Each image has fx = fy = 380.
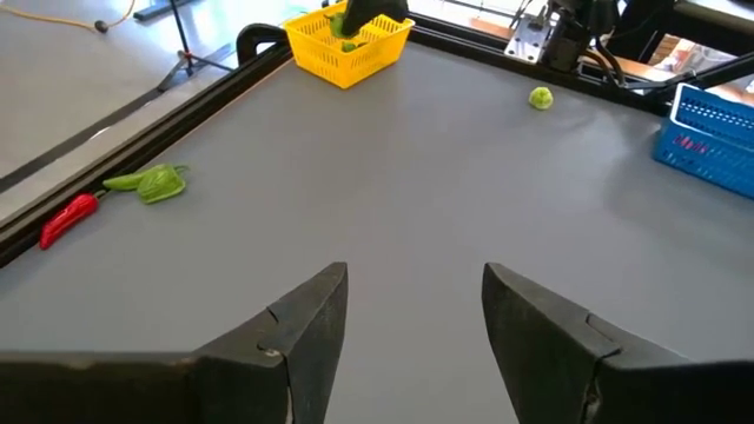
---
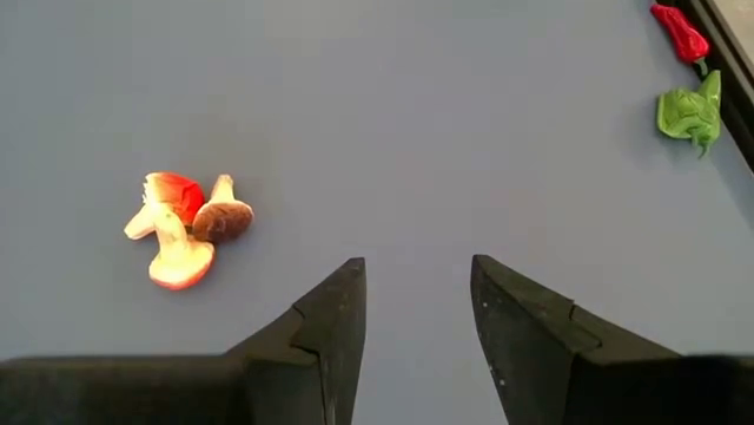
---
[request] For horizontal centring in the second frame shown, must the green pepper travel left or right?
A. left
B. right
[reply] A
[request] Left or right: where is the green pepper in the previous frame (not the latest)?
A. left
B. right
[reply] A
